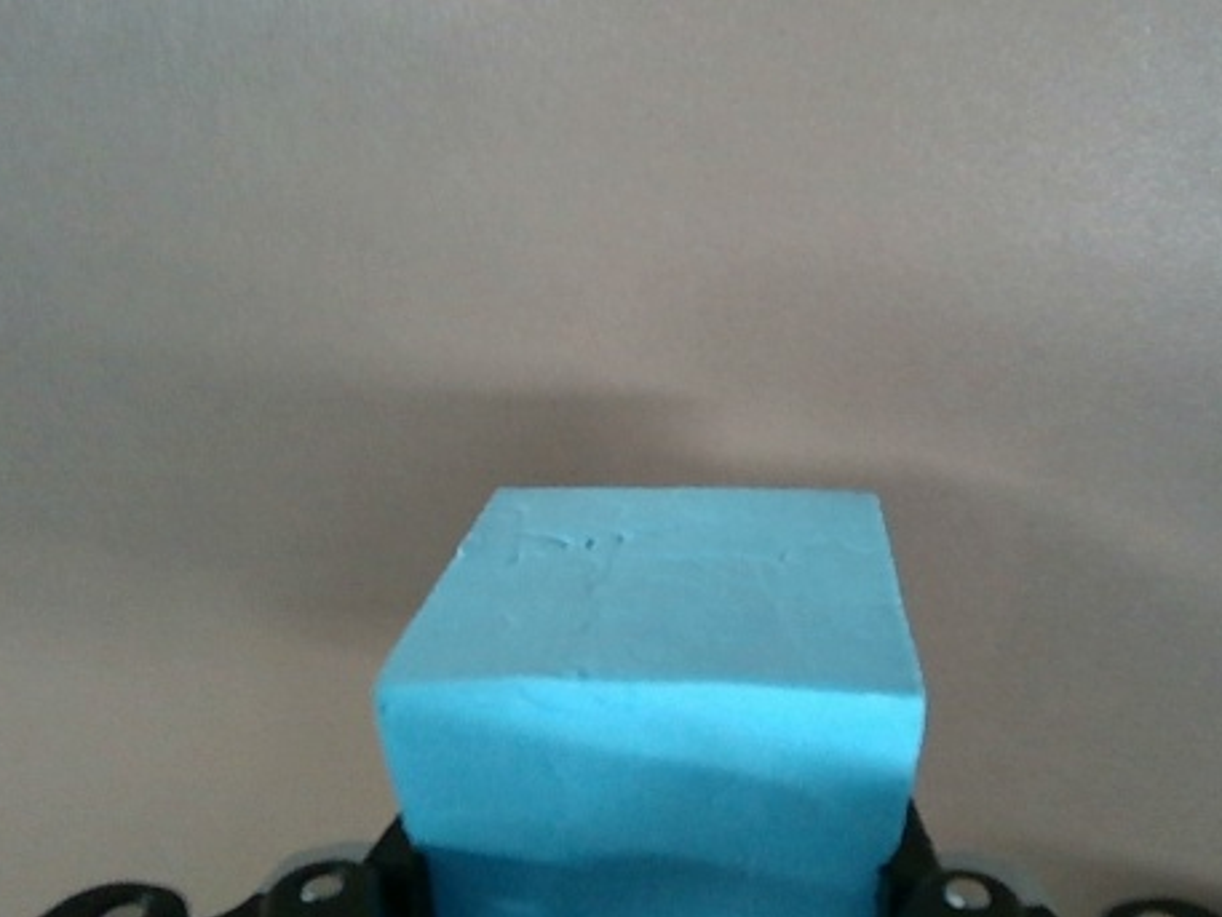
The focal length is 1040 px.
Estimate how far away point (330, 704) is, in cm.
24.9
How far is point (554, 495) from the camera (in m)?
0.16
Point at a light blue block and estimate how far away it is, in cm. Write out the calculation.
Location: (653, 691)
Endpoints: (394, 777), (913, 777)
Size in pixels = 913 - 394 = 519 px
Actual size ≈ 5.8 cm
Depth = focal length * actual size / size in pixels = 1040 * 5.8 / 519 = 11.6 cm
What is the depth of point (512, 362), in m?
0.23
